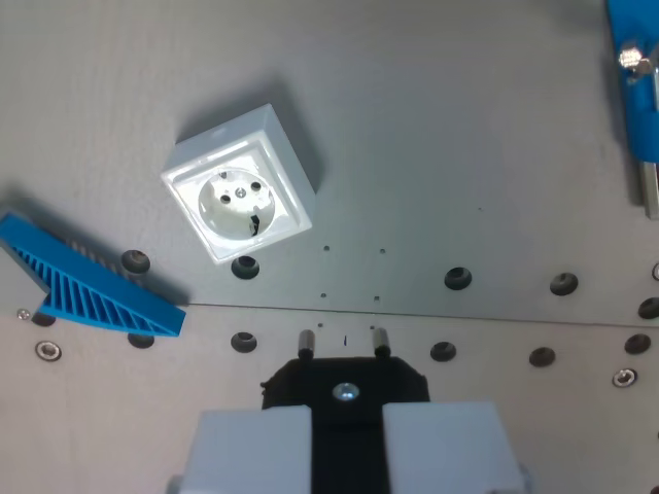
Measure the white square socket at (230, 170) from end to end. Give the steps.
Physical size ≈ 7.3 cm
Endpoints: (210, 129), (267, 244)
Size in pixels = sqrt((267 - 210)^2 + (244 - 129)^2) = 128 px
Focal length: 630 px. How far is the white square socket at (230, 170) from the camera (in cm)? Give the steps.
Depth = focal length * physical size / size in pixels = 630 * 7.3 / 128 = 35.9 cm
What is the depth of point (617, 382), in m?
0.46
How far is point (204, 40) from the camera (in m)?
0.34
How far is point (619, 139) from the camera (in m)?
0.37
